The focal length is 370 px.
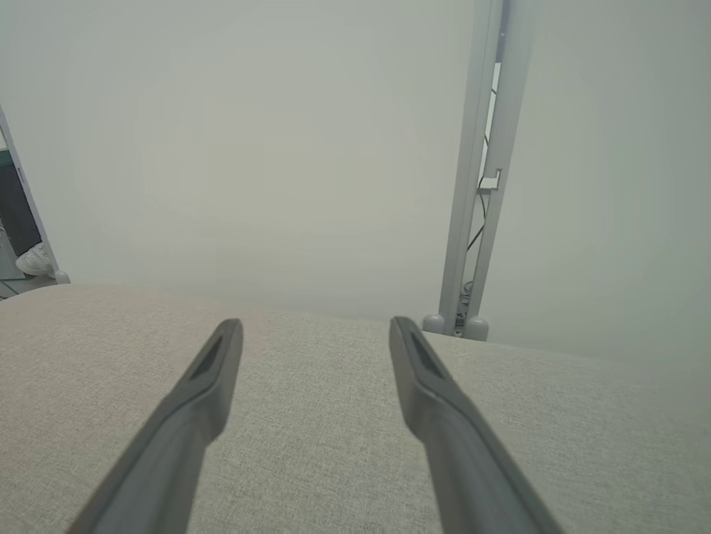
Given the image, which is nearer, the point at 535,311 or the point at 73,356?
the point at 73,356

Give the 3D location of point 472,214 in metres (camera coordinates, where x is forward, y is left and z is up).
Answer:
(0.641, -0.191, 0.085)

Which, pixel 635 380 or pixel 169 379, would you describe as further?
pixel 635 380

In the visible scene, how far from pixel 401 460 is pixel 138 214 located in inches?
30.46

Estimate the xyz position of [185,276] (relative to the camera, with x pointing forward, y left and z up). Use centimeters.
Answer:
(80.7, 39.3, -2.1)

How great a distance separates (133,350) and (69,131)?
25.45 inches

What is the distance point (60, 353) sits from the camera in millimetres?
345

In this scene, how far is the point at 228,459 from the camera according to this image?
0.777ft

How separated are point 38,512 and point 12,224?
168.2 cm

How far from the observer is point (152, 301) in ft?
1.59

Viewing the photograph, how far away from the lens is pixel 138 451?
0.06m

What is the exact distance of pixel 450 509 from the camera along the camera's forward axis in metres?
0.07

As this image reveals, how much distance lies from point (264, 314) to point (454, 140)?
1.288 ft

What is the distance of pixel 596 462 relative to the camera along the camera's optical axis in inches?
10.16

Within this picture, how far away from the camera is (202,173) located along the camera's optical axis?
0.70 m

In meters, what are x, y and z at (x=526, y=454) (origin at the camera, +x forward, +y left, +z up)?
(0.258, -0.119, -0.131)

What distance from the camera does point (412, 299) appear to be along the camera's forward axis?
0.71 meters

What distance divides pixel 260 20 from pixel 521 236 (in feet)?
1.77

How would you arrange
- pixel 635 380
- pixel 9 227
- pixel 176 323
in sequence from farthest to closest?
pixel 9 227 → pixel 176 323 → pixel 635 380

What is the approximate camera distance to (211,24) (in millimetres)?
601

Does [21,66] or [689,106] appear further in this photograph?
[21,66]

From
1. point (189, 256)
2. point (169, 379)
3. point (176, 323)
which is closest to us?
point (169, 379)

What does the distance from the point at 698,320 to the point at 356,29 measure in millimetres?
684
